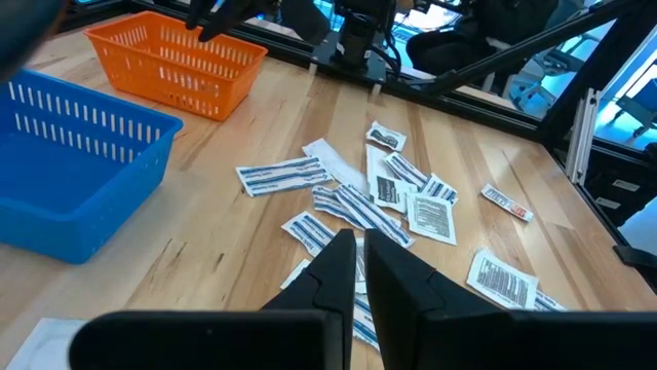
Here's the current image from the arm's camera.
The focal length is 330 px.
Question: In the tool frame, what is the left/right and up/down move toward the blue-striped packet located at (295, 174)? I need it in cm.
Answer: left by 4.6 cm; down by 4.3 cm

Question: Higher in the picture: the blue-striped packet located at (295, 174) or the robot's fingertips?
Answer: the blue-striped packet located at (295, 174)

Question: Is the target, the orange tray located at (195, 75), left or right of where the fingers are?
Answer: left

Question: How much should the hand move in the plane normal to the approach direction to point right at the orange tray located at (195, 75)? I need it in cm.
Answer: left by 14.5 cm; up by 4.8 cm

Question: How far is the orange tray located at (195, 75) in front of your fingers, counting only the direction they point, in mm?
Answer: 249 mm

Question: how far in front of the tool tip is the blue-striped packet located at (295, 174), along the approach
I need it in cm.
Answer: 21.6 cm

